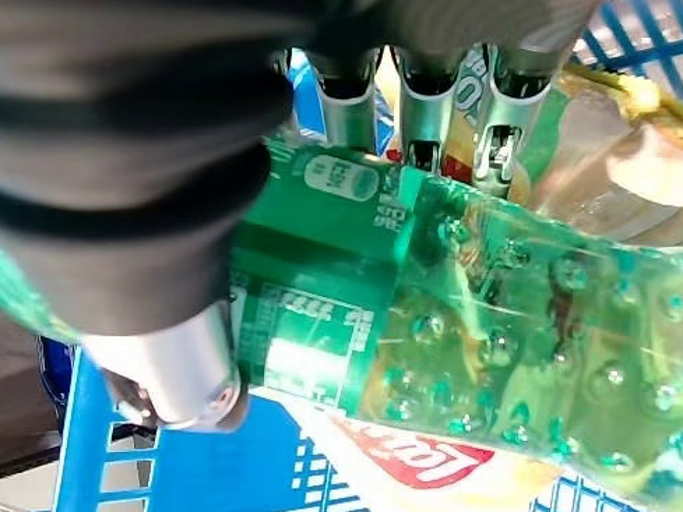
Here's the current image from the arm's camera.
camera range to the spot at [225, 362] (metres): 0.089
camera range to the spot at [426, 133] (metres): 0.136
camera range to the spot at [303, 509] (metres): 0.307
